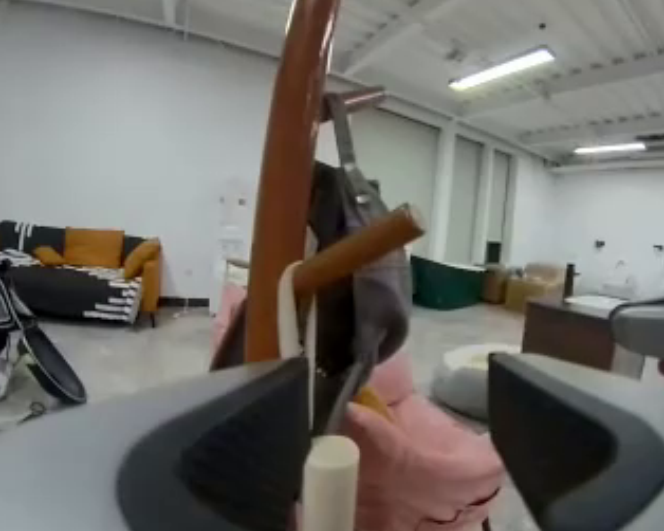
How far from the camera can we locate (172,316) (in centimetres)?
281.4

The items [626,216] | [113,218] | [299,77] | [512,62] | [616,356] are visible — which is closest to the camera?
[299,77]

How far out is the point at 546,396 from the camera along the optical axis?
0.063 metres

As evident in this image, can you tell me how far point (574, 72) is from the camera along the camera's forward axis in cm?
232.2

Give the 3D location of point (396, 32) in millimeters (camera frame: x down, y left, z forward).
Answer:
(-1989, -483, 2233)

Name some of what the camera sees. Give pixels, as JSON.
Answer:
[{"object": "handle", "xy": [328, 498]}]

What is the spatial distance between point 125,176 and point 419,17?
2.895 meters

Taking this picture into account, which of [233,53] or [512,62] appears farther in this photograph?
[233,53]

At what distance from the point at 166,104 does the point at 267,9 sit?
51.47 inches

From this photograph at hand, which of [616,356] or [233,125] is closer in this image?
[616,356]

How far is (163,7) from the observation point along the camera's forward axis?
2201 millimetres

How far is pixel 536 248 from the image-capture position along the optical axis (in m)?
4.540

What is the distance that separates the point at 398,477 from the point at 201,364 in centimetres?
190.9

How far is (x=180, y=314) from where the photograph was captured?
2894 mm

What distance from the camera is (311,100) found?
0.580ft

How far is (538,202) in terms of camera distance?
443.7 centimetres

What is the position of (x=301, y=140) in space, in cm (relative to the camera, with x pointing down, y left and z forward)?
(-7.2, 2.0, 17.8)

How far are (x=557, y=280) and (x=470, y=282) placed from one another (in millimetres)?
1224
